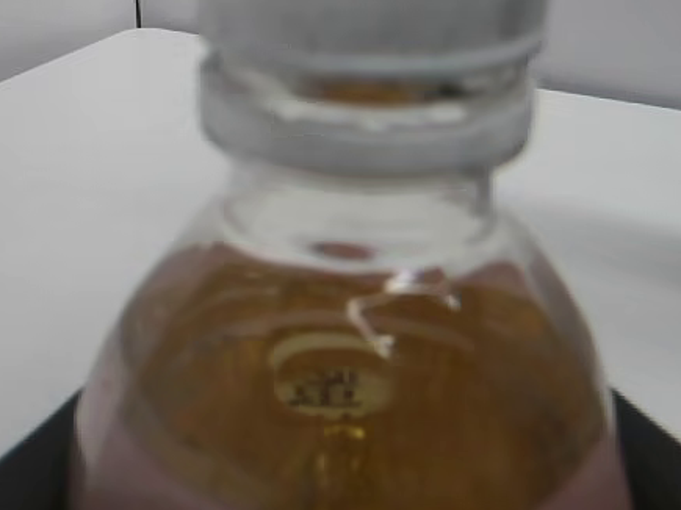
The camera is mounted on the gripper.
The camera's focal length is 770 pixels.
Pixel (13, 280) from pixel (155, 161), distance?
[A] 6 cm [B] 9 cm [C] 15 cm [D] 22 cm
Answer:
C
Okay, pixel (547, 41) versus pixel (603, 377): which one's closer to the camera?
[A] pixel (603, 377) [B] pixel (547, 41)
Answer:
A
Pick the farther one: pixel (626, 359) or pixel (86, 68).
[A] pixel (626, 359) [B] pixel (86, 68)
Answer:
B
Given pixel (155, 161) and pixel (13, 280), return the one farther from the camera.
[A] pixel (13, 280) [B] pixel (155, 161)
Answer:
B
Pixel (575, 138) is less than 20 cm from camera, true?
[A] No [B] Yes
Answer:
A
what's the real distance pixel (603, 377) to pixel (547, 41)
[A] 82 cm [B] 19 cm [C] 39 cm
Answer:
C
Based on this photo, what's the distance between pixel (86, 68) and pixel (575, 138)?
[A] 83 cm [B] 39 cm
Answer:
B
